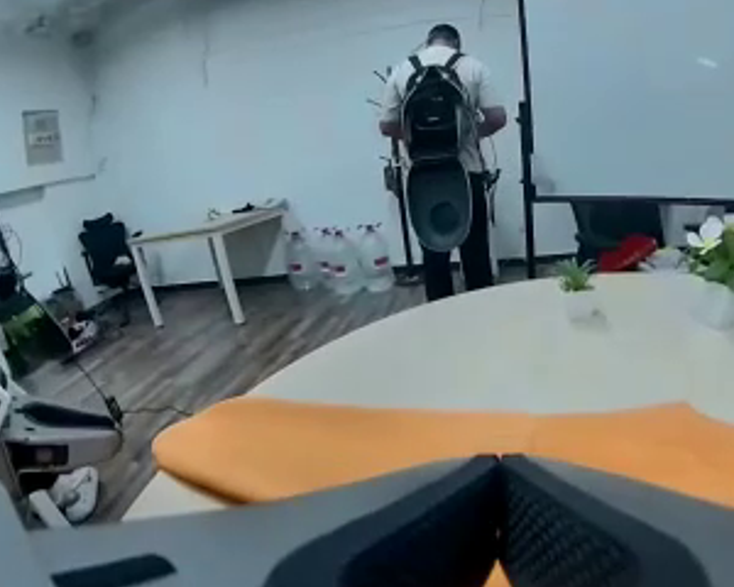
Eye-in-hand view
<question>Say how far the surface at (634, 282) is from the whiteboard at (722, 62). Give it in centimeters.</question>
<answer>70.7</answer>
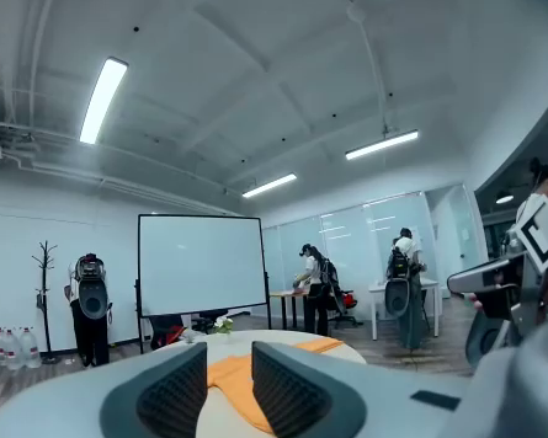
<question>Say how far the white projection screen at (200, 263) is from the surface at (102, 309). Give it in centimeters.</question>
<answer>122.9</answer>
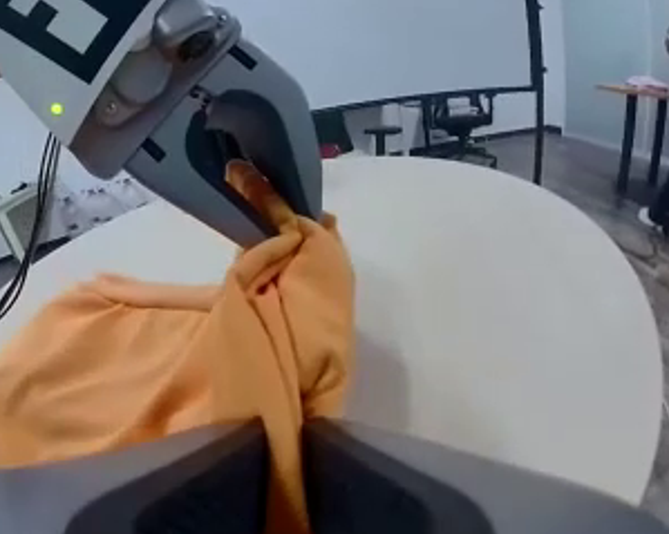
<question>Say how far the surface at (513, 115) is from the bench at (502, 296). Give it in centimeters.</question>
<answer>414.9</answer>
